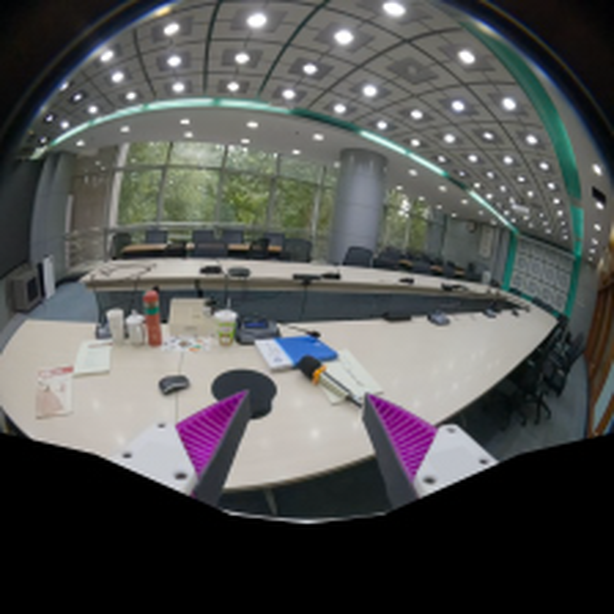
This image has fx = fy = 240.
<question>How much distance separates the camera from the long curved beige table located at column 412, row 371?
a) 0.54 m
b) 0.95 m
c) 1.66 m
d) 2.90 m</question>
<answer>b</answer>
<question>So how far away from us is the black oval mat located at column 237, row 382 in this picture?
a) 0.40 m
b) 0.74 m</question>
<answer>b</answer>
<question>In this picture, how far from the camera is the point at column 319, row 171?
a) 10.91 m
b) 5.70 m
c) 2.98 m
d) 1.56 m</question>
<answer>b</answer>
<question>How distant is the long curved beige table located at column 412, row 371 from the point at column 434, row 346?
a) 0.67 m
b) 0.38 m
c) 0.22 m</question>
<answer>b</answer>
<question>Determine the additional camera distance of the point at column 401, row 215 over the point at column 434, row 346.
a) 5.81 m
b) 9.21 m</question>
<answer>a</answer>
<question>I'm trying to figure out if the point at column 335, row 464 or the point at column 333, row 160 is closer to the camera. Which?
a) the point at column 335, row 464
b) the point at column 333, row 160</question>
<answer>a</answer>
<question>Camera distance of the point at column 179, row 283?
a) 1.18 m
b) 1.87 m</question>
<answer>b</answer>
